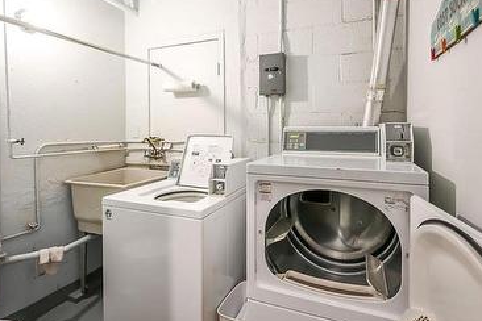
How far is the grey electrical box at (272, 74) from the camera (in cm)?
176.6
